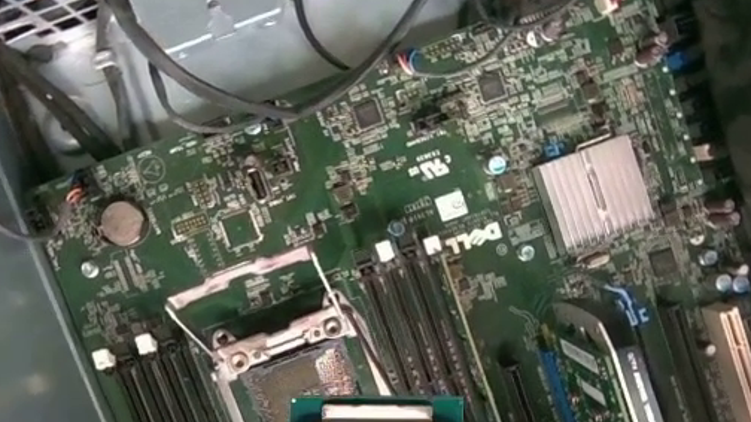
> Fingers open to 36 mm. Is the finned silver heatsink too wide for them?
yes
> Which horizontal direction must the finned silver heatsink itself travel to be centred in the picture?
left
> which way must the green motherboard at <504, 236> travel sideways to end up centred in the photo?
left
